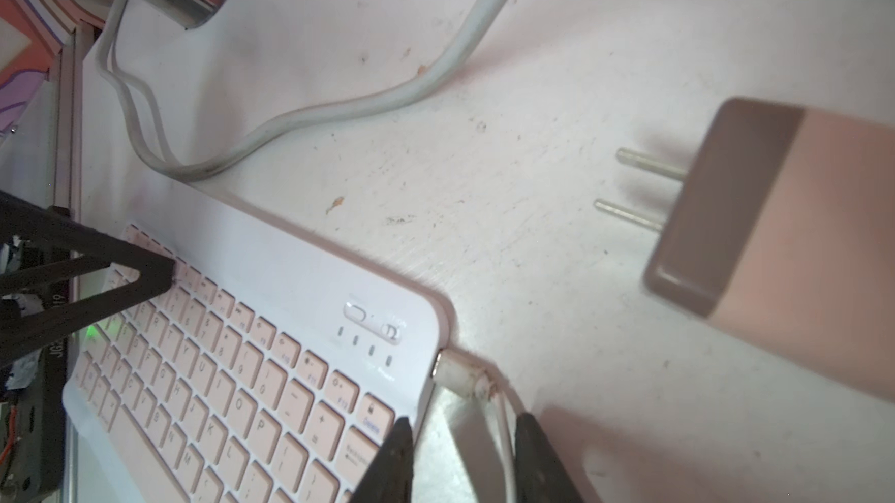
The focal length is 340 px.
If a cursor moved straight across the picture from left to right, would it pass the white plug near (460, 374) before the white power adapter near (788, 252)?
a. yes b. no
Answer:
a. yes
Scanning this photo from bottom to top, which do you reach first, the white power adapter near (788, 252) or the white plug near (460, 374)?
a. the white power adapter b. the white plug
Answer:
b. the white plug
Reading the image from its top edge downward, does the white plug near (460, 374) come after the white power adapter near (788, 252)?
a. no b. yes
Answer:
b. yes
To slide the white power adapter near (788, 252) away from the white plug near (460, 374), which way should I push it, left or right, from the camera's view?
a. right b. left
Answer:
a. right
